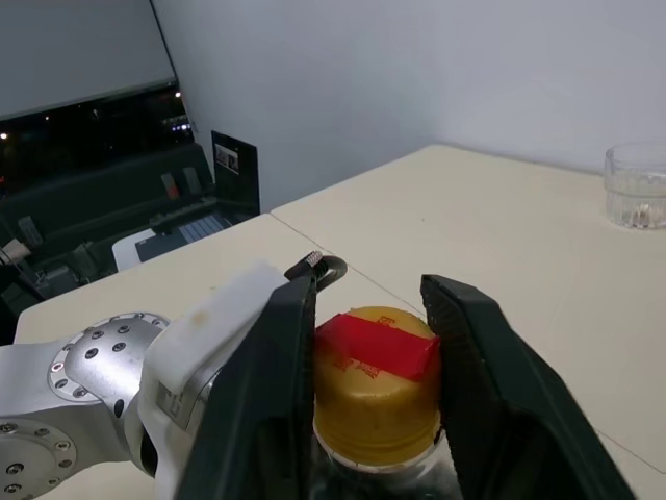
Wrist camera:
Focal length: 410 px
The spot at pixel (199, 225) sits 101.0 centimeters from the camera.
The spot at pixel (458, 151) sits 78.6 centimeters from the camera.
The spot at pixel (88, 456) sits 19.5 centimeters from the camera.
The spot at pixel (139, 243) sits 97.9 centimeters from the camera.
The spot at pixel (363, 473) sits 8.8 centimeters from the camera.
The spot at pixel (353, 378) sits 7.8 centimeters from the camera.
